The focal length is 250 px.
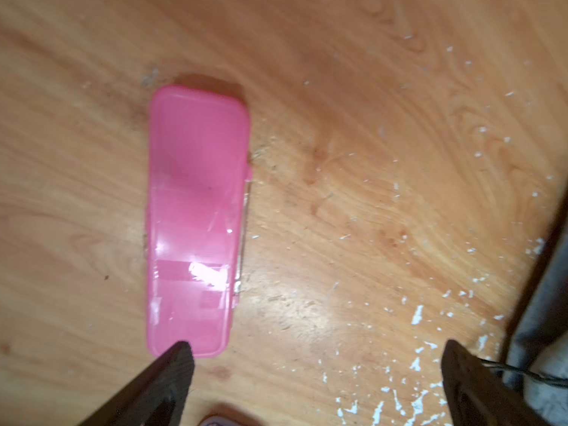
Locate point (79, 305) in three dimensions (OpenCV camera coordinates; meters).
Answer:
(-0.128, 0.054, 0.177)

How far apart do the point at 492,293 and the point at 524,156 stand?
0.414ft

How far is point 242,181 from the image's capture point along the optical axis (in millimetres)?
153

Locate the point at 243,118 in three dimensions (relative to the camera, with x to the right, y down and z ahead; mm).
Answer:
(-21, -48, 142)

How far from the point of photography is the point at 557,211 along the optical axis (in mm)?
217

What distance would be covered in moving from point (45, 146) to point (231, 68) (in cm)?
10.6

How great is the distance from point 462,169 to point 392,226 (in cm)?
7.2

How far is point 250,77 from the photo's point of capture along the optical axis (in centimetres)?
15.3

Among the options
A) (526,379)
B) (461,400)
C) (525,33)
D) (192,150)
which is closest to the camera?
(461,400)

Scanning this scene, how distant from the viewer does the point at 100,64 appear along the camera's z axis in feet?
0.470

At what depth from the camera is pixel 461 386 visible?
0.076m

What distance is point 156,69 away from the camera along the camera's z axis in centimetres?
14.7

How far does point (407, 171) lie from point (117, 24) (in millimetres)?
193

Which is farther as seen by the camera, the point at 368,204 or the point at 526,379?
the point at 526,379

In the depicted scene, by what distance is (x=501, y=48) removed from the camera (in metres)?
0.167

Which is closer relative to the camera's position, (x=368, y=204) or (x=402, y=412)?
(x=368, y=204)

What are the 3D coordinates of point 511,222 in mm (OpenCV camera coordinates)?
(211, 9, 211)

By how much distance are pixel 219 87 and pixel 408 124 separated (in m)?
0.128

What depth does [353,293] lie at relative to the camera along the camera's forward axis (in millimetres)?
206

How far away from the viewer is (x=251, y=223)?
178mm

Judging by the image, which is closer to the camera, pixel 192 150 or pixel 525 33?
pixel 192 150

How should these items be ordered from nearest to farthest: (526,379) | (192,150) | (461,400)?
1. (461,400)
2. (192,150)
3. (526,379)

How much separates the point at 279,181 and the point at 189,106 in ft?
0.215
